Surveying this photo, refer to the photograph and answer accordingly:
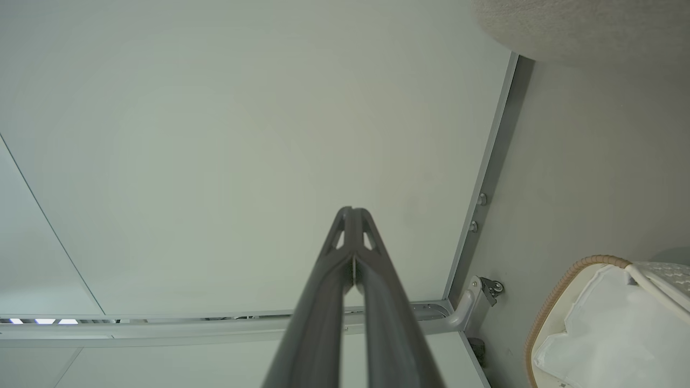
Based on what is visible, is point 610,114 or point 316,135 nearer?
point 610,114

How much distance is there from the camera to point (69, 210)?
0.651 meters

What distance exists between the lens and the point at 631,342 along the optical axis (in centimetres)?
35.4

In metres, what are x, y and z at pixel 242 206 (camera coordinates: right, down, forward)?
(-0.272, 0.034, 0.698)

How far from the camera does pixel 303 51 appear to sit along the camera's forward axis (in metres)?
0.547

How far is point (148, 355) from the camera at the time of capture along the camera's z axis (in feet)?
2.384

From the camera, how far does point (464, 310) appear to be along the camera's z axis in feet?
2.515

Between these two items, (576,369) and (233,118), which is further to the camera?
(233,118)

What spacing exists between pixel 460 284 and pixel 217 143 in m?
0.892

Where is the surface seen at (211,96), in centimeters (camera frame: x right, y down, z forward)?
(-29.2, -21.1, 57.0)

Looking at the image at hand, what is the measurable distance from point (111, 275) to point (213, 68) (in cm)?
69.7

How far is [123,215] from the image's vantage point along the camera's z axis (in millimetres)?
677

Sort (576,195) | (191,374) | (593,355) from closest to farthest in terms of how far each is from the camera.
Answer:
(593,355), (576,195), (191,374)

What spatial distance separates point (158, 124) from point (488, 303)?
3.314 ft

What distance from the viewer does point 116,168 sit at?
0.617 meters

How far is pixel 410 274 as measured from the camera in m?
0.868

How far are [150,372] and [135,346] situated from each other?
11.8 cm

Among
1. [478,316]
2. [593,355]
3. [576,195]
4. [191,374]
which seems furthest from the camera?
[478,316]

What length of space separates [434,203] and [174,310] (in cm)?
90.3

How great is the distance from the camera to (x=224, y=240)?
29.18 inches

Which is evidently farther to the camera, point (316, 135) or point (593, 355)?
point (316, 135)

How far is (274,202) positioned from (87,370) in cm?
69.9

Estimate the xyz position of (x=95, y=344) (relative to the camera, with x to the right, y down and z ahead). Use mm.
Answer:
(-742, 449, 742)
